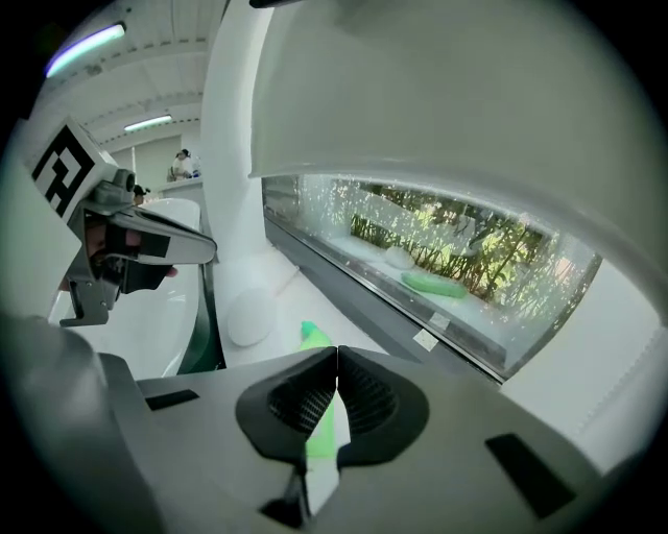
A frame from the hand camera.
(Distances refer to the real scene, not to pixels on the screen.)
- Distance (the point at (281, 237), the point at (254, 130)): 0.43 metres
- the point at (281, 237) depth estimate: 0.67 metres
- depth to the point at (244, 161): 0.46 metres
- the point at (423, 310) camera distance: 0.33 metres
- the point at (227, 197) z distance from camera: 0.48 metres
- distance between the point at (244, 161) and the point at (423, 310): 0.72 metres
